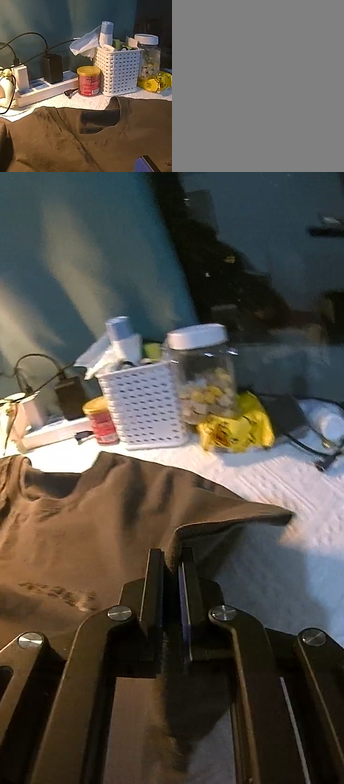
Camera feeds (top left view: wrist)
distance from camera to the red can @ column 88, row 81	40 centimetres.
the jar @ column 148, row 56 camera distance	39 centimetres.
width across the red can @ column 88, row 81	5 centimetres.
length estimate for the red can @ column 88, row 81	8 centimetres.
